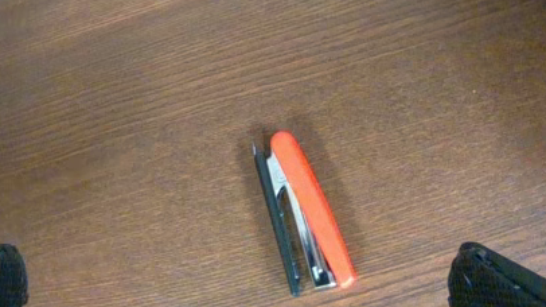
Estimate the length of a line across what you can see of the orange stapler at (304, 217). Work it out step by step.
Real size ≈ 9.9 cm
Endpoints: (281, 131), (324, 287)
Size in the image = √((324 - 281)² + (287 - 131)²) = 162 px
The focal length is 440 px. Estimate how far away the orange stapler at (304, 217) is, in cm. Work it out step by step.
Distance = focal length × real size / size in the image = 440 × 9.9 / 162 = 26.9 cm
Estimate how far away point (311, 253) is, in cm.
27.0
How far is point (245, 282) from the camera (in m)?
0.291
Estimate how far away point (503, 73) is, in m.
0.286
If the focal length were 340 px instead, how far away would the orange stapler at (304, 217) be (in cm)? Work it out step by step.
Distance = focal length × real size / size in the image = 340 × 9.9 / 162 = 20.8 cm
